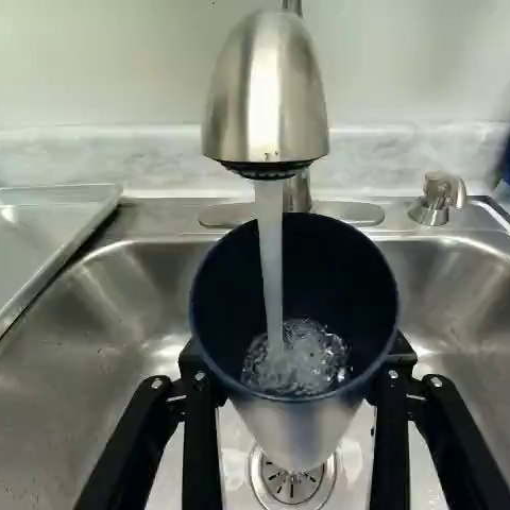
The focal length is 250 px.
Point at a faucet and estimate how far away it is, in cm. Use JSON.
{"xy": [265, 126], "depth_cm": 8.7}
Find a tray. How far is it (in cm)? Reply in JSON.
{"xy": [10, 239], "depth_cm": 30.3}
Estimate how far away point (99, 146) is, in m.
0.349
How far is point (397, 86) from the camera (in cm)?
32.2
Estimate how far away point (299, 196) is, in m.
0.299
